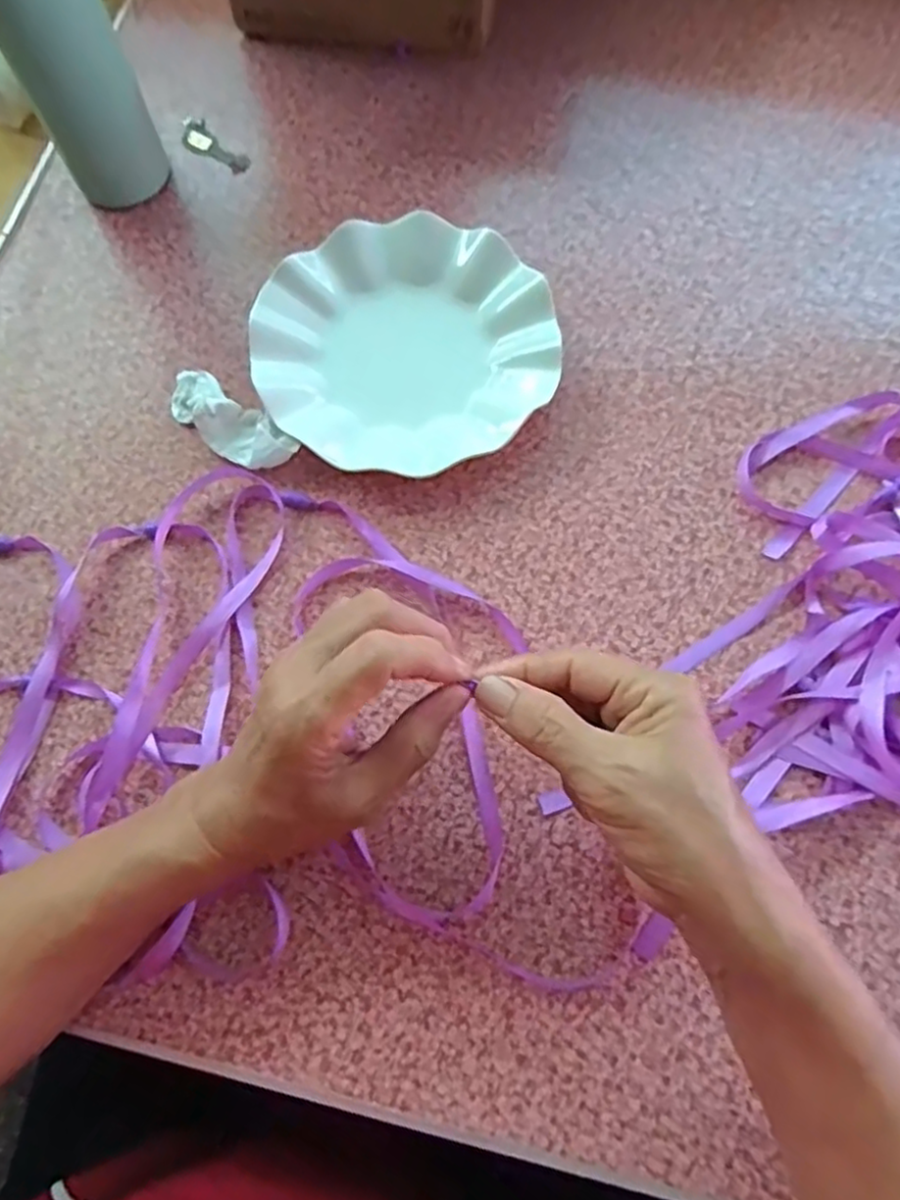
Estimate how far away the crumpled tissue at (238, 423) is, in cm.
42.2
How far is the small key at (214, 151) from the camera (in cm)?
50.6
